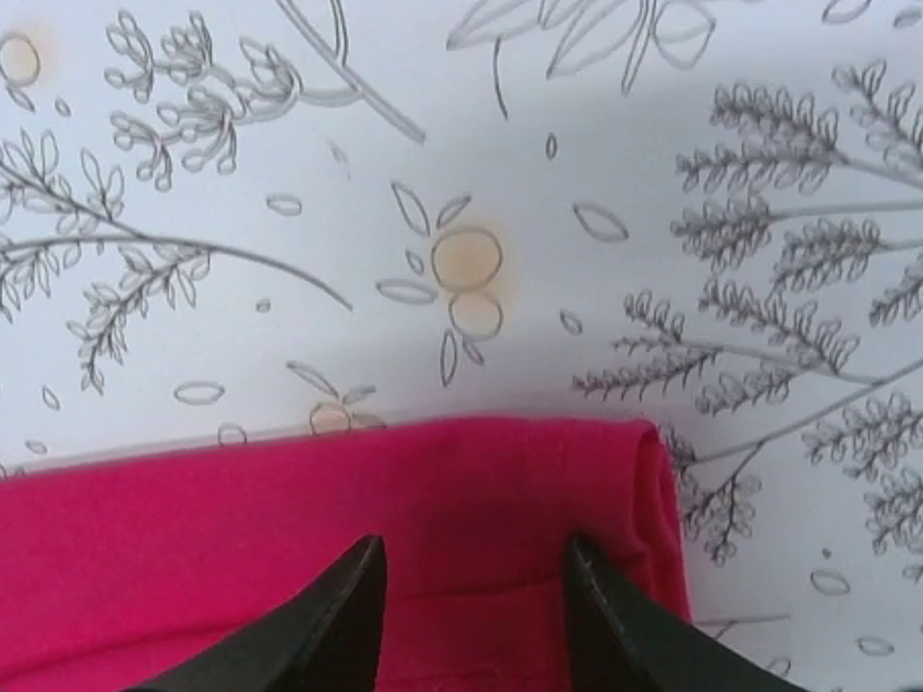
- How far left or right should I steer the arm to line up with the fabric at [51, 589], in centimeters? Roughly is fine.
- 10 centimeters to the left, more or less.
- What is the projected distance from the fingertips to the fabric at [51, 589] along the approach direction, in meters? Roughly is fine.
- It's 0.01 meters.
